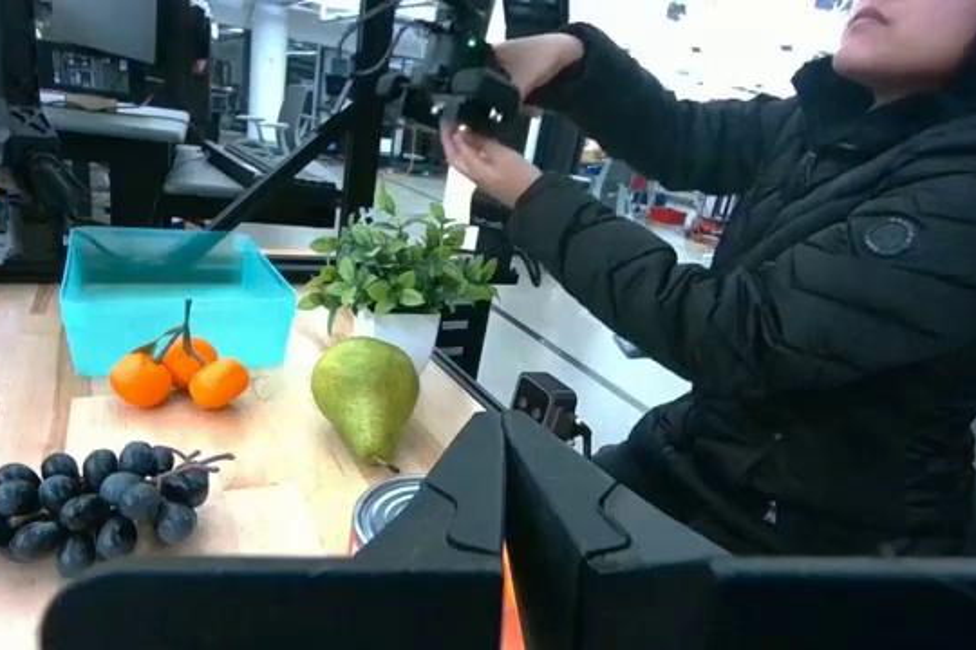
How much should the hand move in the plane normal to the approach direction to point right at the tuna can seen at (384, 499) in inches?
1.8in to the left; 5.5in down.
Which way should the end effector shift to line up with the dark jacket seen at (837, 336), left or right?
Right.
How much more forward travel do the fingers need to be level with the dark jacket seen at (837, 336) in inches?
11.4in.
